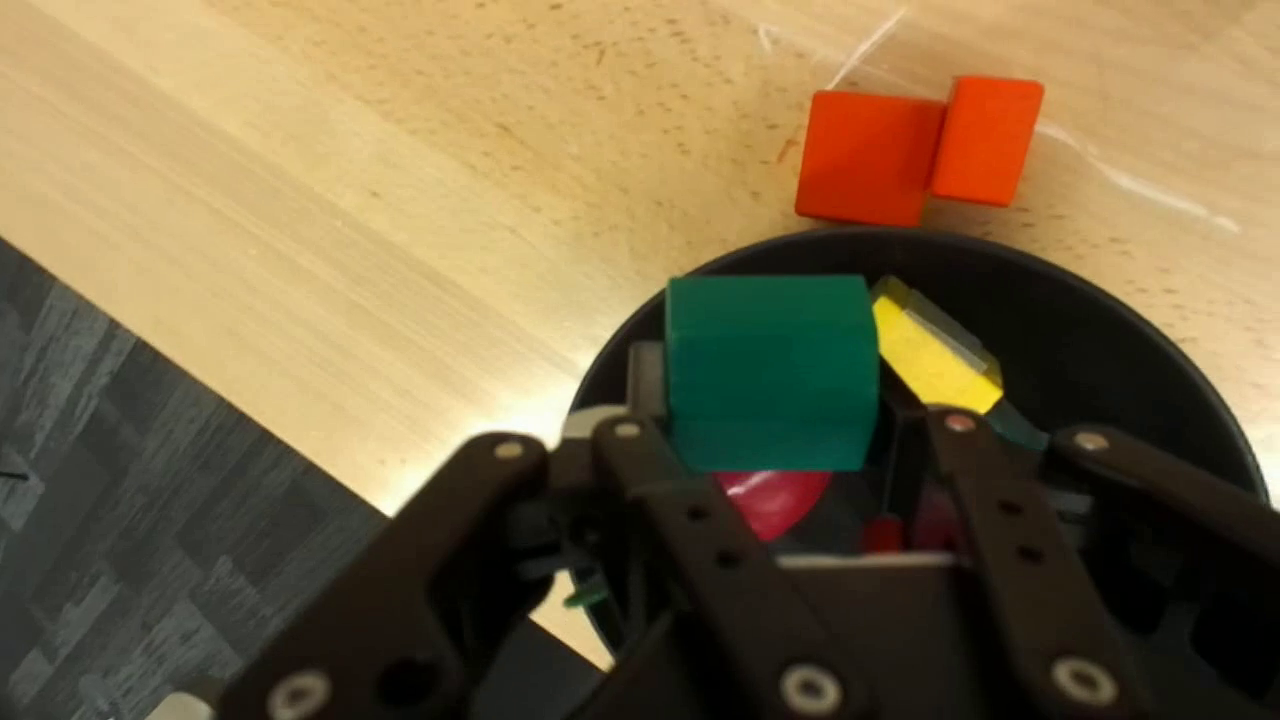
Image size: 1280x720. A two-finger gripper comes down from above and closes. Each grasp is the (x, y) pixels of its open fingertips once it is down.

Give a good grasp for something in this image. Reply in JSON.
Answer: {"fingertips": [[899, 119], [1062, 151]]}

